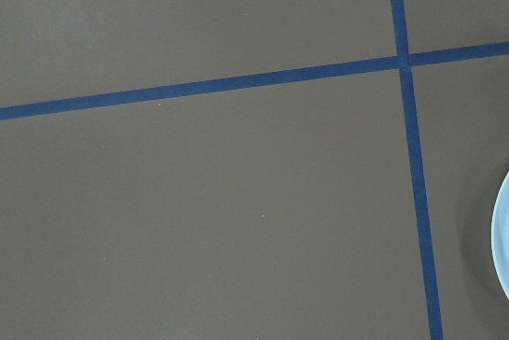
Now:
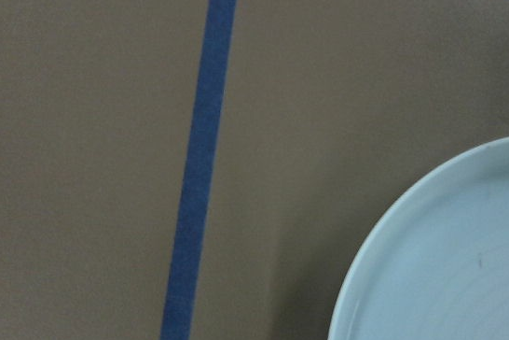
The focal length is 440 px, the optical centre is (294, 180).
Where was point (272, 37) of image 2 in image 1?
[437, 109]
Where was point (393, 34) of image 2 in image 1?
[500, 87]
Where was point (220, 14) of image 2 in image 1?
[409, 105]
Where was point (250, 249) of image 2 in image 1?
[452, 214]
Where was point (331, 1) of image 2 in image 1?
[462, 80]
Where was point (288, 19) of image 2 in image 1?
[442, 97]
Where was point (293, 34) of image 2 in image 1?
[447, 103]
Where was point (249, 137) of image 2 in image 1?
[438, 161]
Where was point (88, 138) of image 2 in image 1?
[365, 180]
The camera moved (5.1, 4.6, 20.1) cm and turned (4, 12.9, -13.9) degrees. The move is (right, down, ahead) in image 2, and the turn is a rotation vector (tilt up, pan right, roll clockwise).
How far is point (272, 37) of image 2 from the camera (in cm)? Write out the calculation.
Same point in image 1: (437, 109)
Lens distortion: small
With the camera's turn undone = (437, 109) rotated by (-4, -12.9, 13.9) degrees = (342, 165)
Disparity in y = 165 - 37 = 128 px
Pixels from centre = 165 - 180 = -15 px
Depth = (focal length * move down - pixels from centre * move ahead) / disparity = (440 * 4.6 - (-15) * 20.1) / 128 = (2024 - (-301.5)) / 128 = 2325.5 / 128 = 18.2 cm
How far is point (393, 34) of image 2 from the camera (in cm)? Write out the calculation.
Same point in image 1: (500, 87)
Lens distortion: small
With the camera's turn undone = (500, 87) rotated by (-4, -12.9, 13.9) degrees = (400, 161)
Disparity in y = 161 - 34 = 127 px
Pixels from centre = 161 - 180 = -19 px
Depth = (focal length * move down - pixels from centre * move ahead) / disparity = (440 * 4.6 - (-19) * 20.1) / 127 = (2024 - (-381.9)) / 127 = 2405.9 / 127 = 18.9 cm
